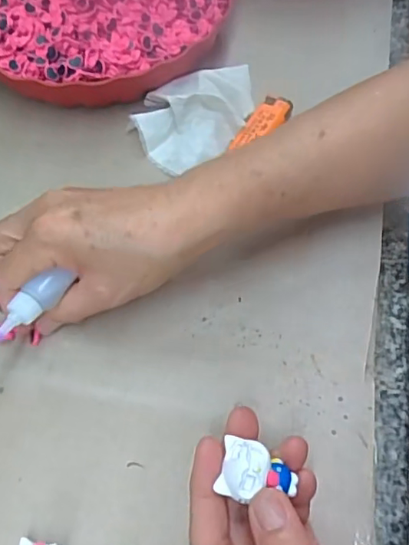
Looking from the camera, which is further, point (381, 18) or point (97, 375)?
point (381, 18)

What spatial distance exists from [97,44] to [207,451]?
31.8 centimetres

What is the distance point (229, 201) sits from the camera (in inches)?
11.57

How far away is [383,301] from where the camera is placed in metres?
0.34

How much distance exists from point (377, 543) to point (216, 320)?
147 millimetres

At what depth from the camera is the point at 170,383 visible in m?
0.32

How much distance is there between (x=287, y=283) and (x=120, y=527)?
0.562 ft

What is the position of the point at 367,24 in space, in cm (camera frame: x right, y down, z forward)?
(14.5, -22.1, 48.3)

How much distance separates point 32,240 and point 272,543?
0.18 m

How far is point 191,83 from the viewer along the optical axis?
422 mm

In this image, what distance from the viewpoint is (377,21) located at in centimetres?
48.2

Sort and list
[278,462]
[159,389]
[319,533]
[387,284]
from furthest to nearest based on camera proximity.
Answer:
[387,284]
[159,389]
[319,533]
[278,462]

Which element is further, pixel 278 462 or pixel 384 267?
pixel 384 267

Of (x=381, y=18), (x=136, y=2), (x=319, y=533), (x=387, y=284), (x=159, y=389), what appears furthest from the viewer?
(x=381, y=18)

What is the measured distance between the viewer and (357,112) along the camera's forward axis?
0.31m

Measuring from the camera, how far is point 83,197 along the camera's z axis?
0.976 feet

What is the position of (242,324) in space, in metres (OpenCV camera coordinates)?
(0.023, 0.032, 0.338)

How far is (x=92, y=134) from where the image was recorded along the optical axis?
0.43 meters

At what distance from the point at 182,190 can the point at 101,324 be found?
101 millimetres

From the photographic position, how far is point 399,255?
1.182ft

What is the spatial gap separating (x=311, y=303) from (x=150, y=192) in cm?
12.2

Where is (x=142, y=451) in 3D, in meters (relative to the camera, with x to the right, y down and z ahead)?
(-0.034, 0.098, 0.299)

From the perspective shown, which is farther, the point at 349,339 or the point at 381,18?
the point at 381,18
